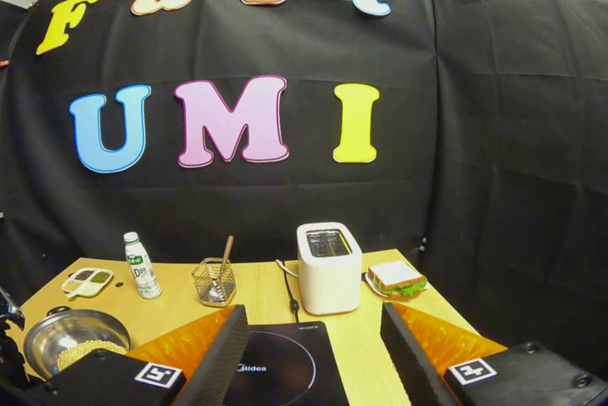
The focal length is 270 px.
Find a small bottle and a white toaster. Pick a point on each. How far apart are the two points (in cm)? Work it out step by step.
Small bottle: pixel (139, 262), depth: about 56.7 cm
White toaster: pixel (331, 260), depth: about 53.0 cm
Offset in the image plane: about 47.9 cm
Depth offset = 56.7 - 53.0 = 3.7 cm
Straight-line distance = sqrt(offset in the image plane^2 + depth offset^2) = sqrt(47.9^2 + 3.7^2) = 48.0 cm
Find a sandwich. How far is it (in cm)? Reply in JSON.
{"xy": [396, 279], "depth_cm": 59.8}
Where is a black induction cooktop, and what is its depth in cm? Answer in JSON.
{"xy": [294, 394], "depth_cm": 29.3}
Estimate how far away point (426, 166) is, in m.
1.043
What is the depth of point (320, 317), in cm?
55.2
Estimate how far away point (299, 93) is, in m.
0.868
